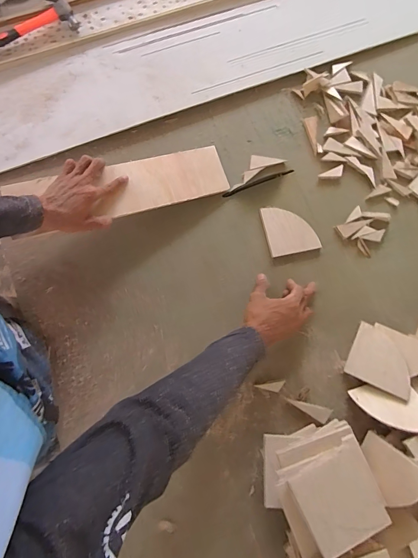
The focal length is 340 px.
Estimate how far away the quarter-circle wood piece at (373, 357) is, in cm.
59.8
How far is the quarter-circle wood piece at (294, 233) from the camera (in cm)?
66.8
